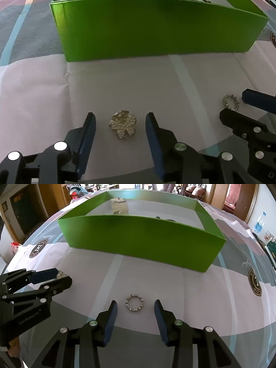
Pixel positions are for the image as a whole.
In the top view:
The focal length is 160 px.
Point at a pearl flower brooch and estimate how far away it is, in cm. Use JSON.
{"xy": [123, 124], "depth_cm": 12.8}
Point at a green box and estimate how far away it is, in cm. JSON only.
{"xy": [159, 33], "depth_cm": 14.8}
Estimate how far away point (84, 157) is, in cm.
7.9
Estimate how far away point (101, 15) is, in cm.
12.3
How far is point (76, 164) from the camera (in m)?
0.068
